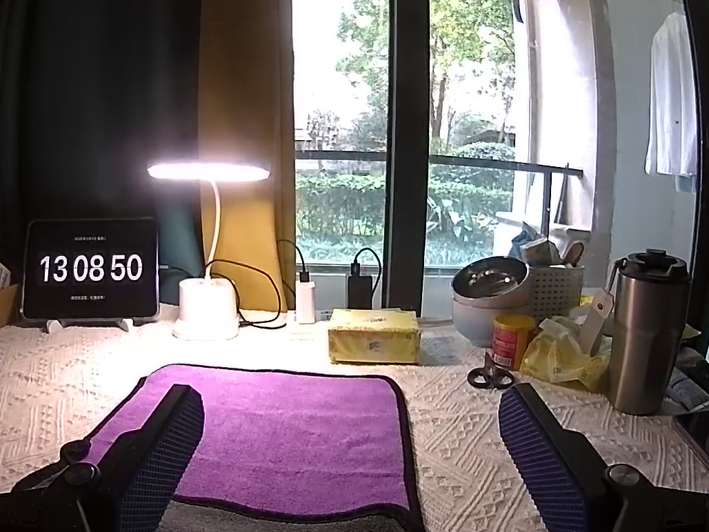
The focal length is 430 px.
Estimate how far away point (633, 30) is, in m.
1.825
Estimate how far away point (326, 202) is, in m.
2.128
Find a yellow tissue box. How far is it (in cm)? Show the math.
Location: (362, 336)
Endpoints: (327, 335), (419, 337)
Size in pixels = √((419 - 327)² + (337 - 335)²) = 92 px
Actual size ≈ 11.9 cm
Depth = focal length × actual size / size in pixels = 430 × 11.9 / 92 = 55.6 cm
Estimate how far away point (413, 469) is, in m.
0.323
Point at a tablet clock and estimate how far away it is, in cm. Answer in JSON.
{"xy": [86, 270], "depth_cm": 61.9}
